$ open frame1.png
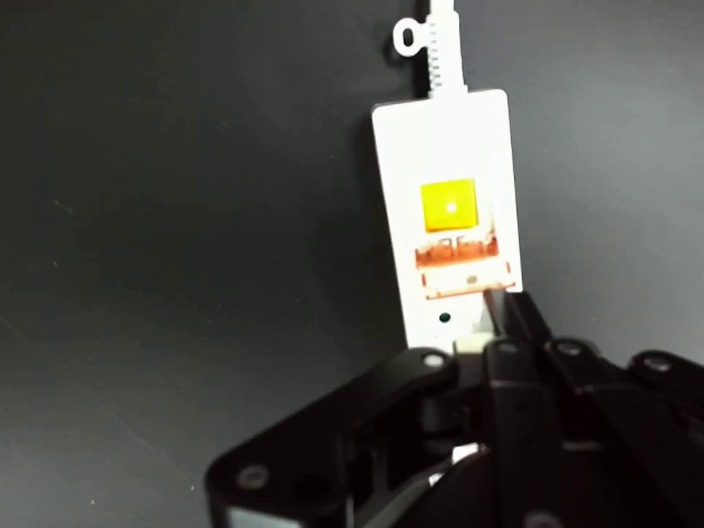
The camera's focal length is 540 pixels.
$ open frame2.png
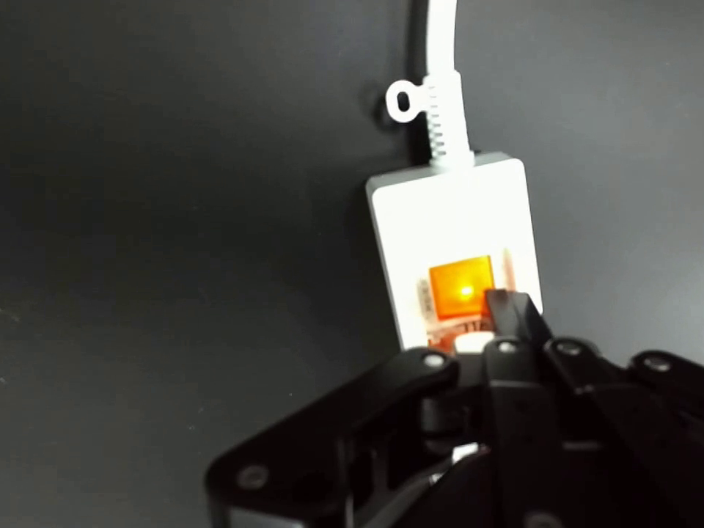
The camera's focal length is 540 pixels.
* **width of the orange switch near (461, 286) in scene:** 2.1 centimeters
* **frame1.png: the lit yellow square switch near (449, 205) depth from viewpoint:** 21.0 centimeters
